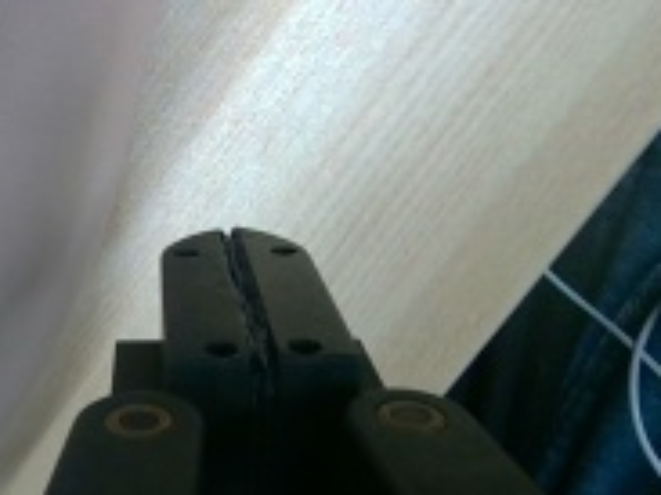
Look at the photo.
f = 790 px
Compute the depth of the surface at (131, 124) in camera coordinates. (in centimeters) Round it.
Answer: 15 cm.
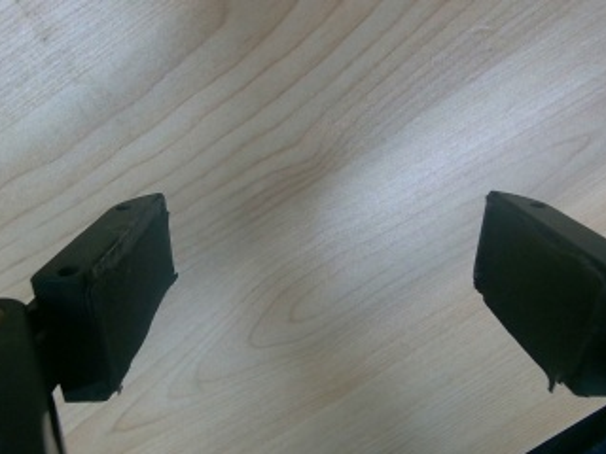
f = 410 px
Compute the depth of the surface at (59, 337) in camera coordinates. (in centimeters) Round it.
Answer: 7 cm.
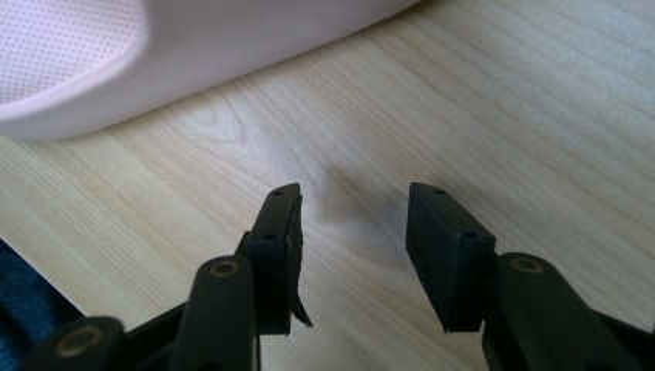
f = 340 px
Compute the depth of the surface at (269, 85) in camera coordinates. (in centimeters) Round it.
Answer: 12 cm.
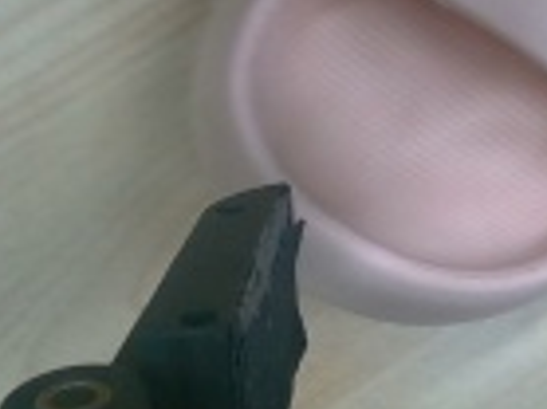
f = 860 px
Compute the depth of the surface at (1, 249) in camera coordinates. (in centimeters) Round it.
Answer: 20 cm.
